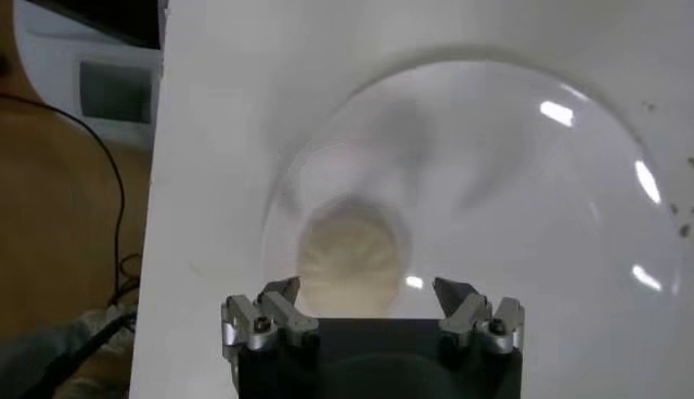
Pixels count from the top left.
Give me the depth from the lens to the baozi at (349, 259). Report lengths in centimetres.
approx. 29.0 centimetres
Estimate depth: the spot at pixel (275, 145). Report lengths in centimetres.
approx. 29.5 centimetres
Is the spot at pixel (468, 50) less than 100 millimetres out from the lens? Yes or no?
no
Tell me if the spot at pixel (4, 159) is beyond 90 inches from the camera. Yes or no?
no
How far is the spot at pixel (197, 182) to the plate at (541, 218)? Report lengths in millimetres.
approx. 286 millimetres
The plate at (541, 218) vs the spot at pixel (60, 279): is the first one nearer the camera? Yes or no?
yes
